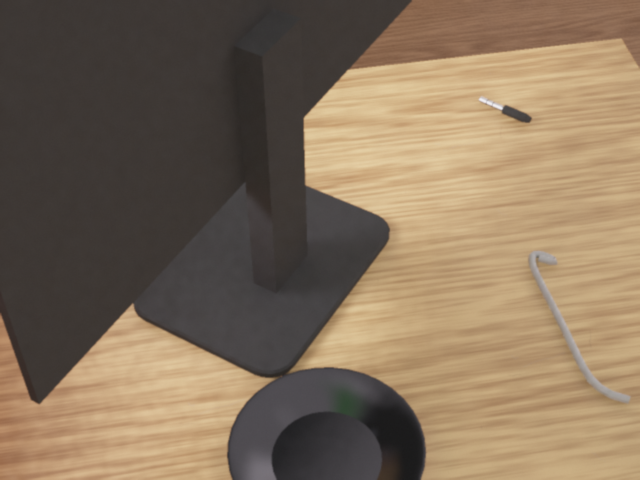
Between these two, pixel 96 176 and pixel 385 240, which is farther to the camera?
pixel 385 240

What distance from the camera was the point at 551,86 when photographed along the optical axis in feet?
4.005

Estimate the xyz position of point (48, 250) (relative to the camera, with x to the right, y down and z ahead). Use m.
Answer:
(-0.176, 0.007, 0.708)

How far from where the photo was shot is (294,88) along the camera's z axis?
87.6 centimetres

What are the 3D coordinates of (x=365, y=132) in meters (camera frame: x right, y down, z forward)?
(0.049, -0.115, 1.171)

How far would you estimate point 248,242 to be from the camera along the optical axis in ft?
3.441

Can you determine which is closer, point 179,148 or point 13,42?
point 13,42

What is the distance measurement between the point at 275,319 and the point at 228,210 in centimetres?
14.7

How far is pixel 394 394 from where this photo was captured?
915 mm

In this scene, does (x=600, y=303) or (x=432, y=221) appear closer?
(x=600, y=303)

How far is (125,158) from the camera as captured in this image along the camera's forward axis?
747mm

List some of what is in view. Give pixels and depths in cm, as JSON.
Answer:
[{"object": "monitor", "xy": [160, 161], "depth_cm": 78.9}]

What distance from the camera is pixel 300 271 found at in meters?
1.023

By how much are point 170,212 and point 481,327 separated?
0.319 meters

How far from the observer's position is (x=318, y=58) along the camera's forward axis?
3.141 feet

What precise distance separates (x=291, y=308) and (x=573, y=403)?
0.261 m

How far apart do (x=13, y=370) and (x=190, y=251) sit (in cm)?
19.6

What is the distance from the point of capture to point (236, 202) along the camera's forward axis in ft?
3.563
